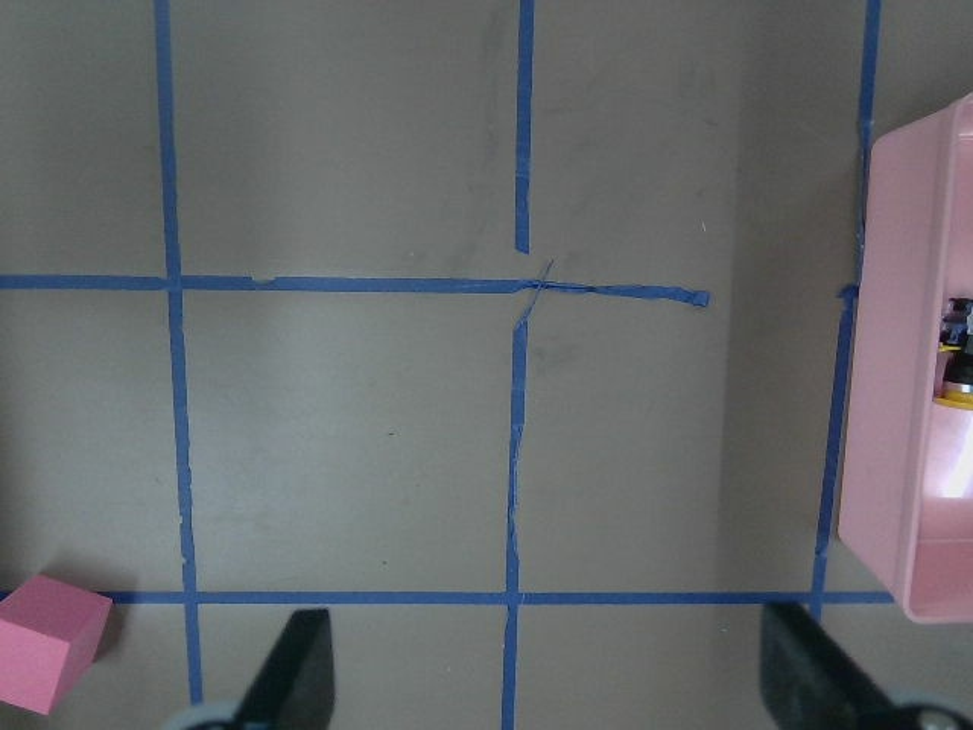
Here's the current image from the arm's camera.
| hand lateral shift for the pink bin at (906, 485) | 24.7 cm right |
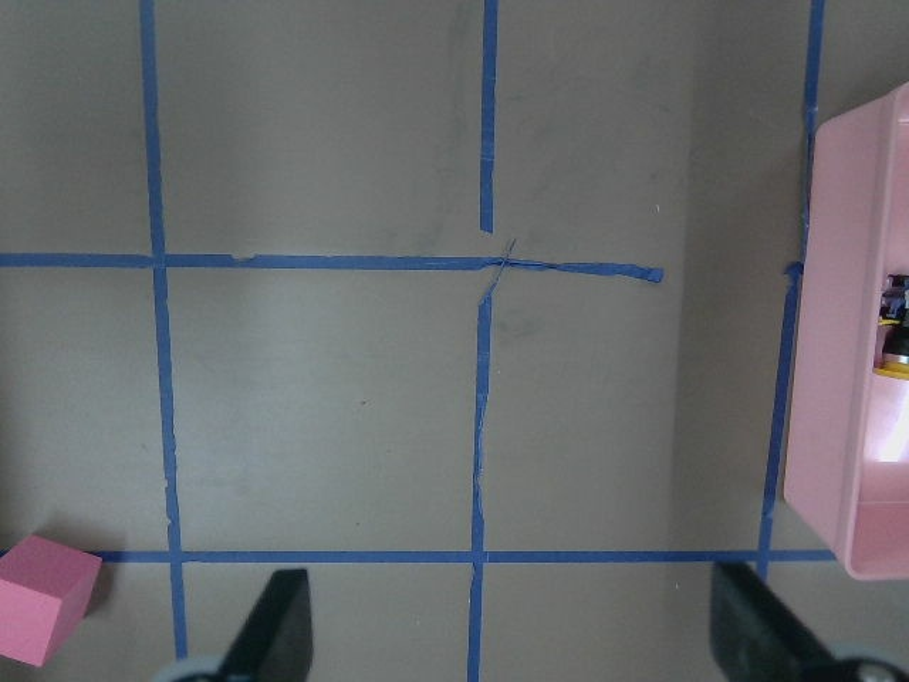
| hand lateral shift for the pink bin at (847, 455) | 24.7 cm right |
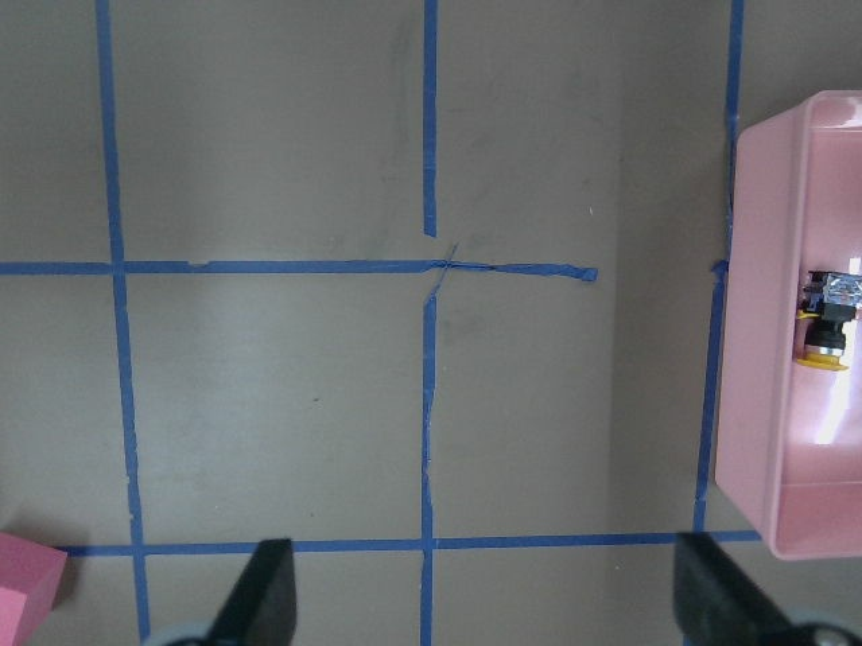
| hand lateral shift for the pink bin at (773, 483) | 22.4 cm right |
